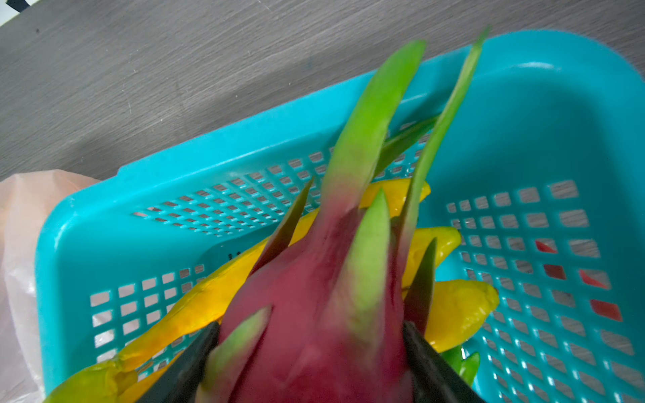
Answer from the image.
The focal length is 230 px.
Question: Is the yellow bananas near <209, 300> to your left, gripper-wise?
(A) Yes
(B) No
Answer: A

